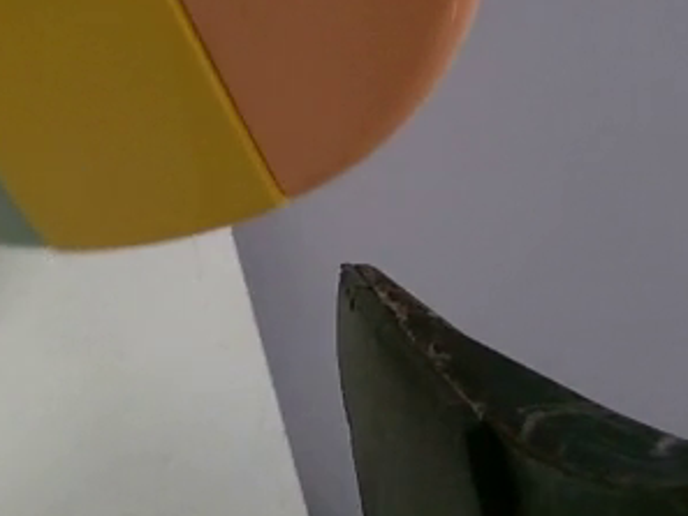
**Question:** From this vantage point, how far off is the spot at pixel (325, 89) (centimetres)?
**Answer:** 23.2 cm

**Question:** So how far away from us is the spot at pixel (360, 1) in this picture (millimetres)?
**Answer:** 213 mm

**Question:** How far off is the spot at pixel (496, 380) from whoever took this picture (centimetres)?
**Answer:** 9.9 cm

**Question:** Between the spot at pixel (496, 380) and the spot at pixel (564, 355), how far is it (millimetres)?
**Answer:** 556 mm

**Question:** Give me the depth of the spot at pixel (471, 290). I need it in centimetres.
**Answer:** 64.4 cm

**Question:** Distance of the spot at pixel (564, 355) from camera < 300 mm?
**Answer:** No

